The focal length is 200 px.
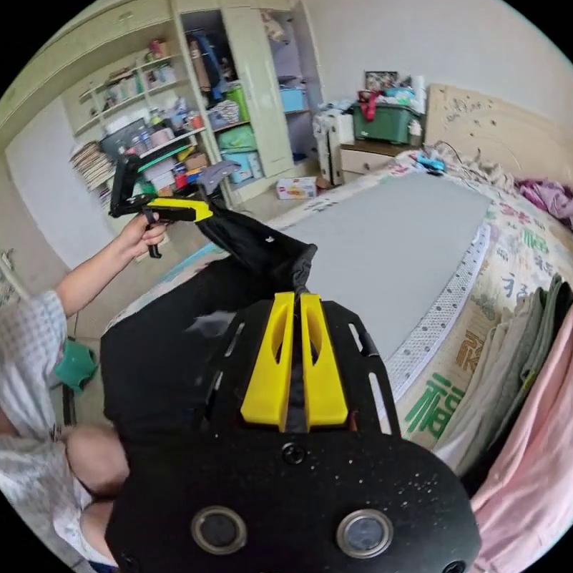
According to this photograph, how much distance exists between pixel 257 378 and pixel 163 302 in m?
0.510

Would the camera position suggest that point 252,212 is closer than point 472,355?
No

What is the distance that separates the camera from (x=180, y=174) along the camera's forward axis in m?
1.866

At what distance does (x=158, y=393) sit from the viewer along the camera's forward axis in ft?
0.976

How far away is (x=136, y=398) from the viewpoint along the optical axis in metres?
0.291

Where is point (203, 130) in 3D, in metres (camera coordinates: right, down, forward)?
(-0.795, -1.481, 1.506)

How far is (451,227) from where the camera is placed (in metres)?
0.495

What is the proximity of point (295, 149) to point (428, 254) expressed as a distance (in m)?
2.616

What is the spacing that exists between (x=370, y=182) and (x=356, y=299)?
71.1 cm

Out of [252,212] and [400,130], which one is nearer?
[400,130]

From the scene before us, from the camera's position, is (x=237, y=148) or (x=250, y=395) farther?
(x=237, y=148)

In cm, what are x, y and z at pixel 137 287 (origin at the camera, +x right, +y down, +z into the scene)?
(-131.0, -0.3, 150.6)

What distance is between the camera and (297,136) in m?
2.222

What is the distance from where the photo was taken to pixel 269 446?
0.143 feet

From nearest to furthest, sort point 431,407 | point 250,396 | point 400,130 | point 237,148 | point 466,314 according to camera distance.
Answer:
point 250,396 < point 431,407 < point 466,314 < point 400,130 < point 237,148

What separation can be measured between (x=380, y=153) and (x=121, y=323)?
68.49 inches

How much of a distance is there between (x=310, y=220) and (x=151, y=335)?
55.9cm

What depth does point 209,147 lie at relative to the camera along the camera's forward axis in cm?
163.9

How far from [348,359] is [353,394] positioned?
1.5 cm

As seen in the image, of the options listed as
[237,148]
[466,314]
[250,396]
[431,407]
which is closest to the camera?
[250,396]

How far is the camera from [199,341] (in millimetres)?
371

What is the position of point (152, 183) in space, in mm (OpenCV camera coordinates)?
(-1431, -1104, 1727)

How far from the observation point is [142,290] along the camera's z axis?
1.456 m
